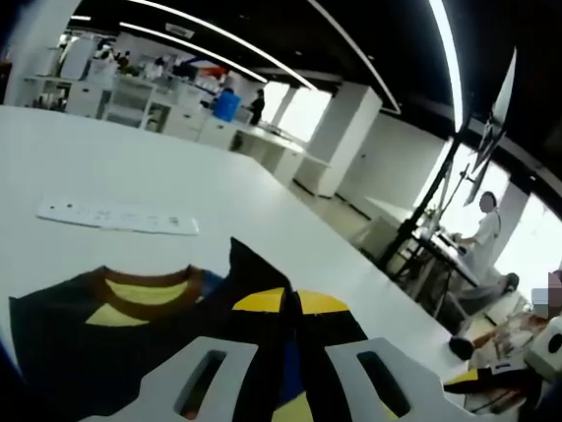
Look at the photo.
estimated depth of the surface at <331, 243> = 53.8 cm.
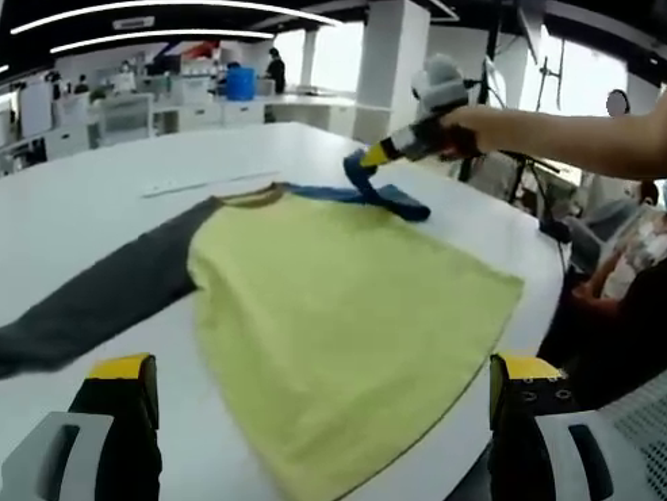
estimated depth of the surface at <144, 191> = 44.6 cm.
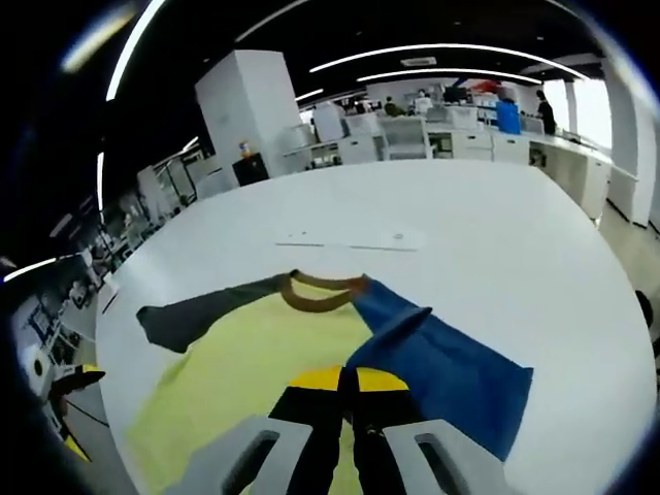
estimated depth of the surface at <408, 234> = 36.4 cm.
